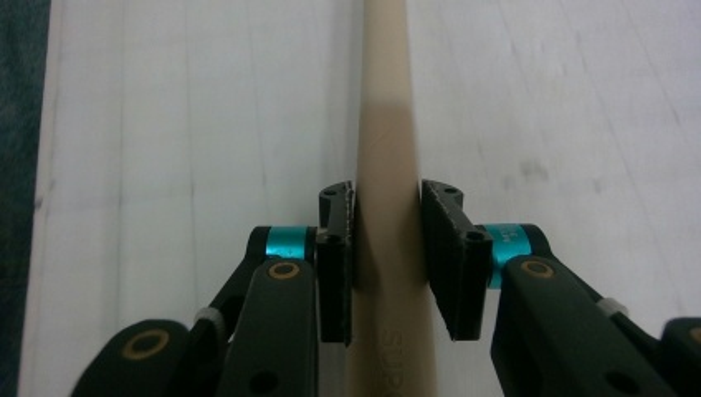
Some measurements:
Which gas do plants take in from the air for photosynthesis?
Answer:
Plants take in carbon dioxide for photosynthesis.
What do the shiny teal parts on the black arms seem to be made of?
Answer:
Coloured metal
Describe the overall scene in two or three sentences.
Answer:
A long, smooth beige rod runs up the middle of the view, between two black parts with teal accents. Behind it is a whitish surface with faint lines and a few smudges. A dark area is visible along the left edge.
How far does the spot at pixel 129,121 lie from the point of view of this shot?
Answer:
About 5 inches
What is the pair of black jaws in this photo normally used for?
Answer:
Gripping and holding objects
